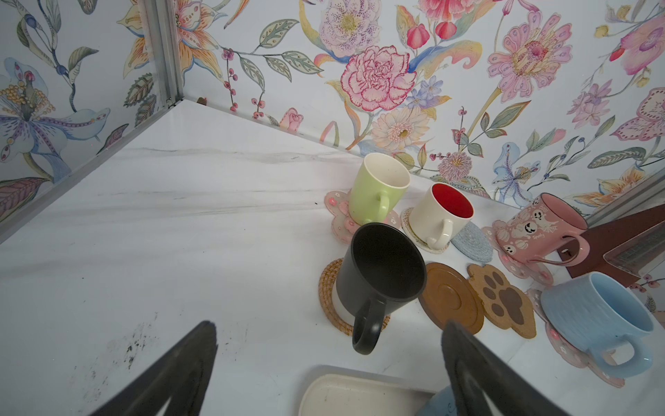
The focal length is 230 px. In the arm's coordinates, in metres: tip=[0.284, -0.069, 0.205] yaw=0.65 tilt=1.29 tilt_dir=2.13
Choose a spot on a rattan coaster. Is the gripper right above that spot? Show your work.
Rattan coaster: at (329, 288)
Going straight down, the gripper lands at: (268, 412)
Offset right in the image: about 0.061 m
Offset up in the image: about 0.125 m
Image right, in the arm's axes = (cos(yaw), sin(yaw)) = (cos(0.65), sin(0.65)) = (0.796, 0.605)
Image up, in the arm's axes = (-sin(yaw), cos(yaw)) = (-0.605, 0.796)
Move = offset right * image right + offset up * image up = 0.061 * (0.796, 0.605) + 0.125 * (-0.605, 0.796) = (-0.027, 0.136) m
Goal = tip + move = (0.284, -0.069) + (-0.027, 0.136) = (0.257, 0.067) m
Length of the move = sqrt((-0.027)^2 + 0.136^2) = 0.139 m
Lined up (within 0.02 m)? 0.139 >= 0.02, so no
